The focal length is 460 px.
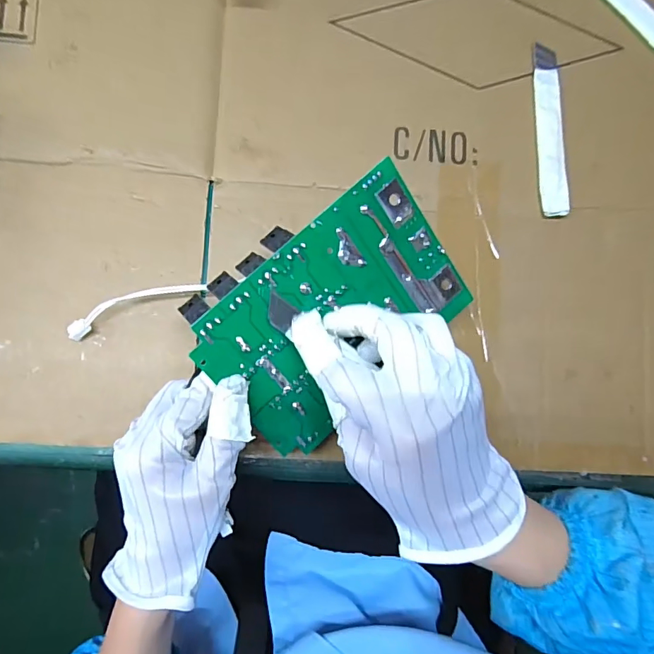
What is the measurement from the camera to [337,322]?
26.1cm

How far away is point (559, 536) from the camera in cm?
27.9

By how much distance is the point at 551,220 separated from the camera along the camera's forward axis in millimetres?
371

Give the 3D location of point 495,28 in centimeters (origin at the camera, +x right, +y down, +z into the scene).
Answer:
(13.1, -23.4, 39.5)

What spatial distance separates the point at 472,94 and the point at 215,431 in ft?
1.058

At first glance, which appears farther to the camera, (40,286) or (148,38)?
(148,38)

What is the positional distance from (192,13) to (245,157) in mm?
121

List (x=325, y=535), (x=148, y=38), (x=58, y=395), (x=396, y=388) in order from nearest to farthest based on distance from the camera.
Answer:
(x=396, y=388) < (x=58, y=395) < (x=148, y=38) < (x=325, y=535)

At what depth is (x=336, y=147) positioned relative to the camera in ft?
1.185

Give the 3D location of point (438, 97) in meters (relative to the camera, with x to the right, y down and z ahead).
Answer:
(0.085, -0.176, 0.378)

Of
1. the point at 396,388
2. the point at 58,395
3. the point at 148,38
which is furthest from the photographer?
the point at 148,38

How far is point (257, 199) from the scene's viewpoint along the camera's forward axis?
1.133 ft

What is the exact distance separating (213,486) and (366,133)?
0.917ft

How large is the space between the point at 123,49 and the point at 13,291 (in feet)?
0.647

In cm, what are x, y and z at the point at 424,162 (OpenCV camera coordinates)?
(7.3, -12.3, 36.8)

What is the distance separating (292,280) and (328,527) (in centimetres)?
24.5

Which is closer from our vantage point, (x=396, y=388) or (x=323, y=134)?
(x=396, y=388)

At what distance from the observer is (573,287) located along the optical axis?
366mm

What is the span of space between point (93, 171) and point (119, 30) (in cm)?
11.1

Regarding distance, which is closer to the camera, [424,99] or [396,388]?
[396,388]

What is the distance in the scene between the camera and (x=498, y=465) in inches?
10.50

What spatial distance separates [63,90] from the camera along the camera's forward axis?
0.333 m

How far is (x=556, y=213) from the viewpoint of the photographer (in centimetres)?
36.9
